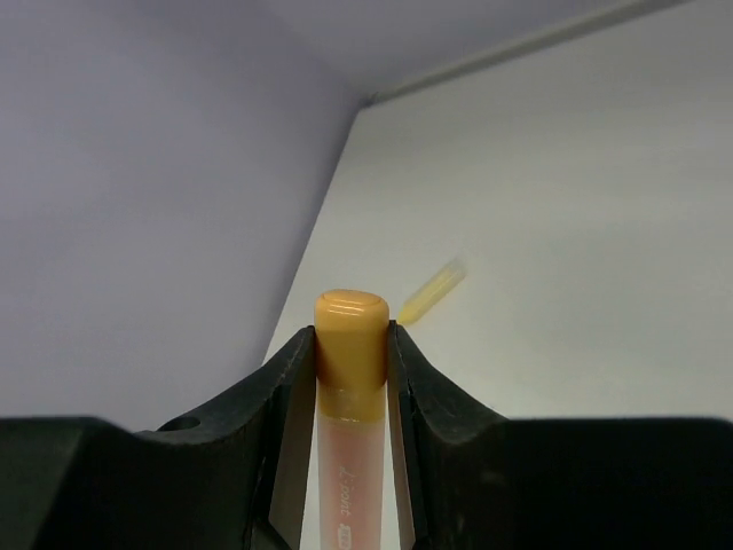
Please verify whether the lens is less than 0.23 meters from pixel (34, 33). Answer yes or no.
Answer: No
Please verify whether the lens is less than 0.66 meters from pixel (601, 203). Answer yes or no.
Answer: Yes
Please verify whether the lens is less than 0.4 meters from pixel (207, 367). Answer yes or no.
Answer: No
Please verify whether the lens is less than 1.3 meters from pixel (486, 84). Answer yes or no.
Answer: Yes
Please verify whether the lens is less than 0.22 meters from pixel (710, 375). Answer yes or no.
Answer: No
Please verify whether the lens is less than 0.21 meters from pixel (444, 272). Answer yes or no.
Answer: No
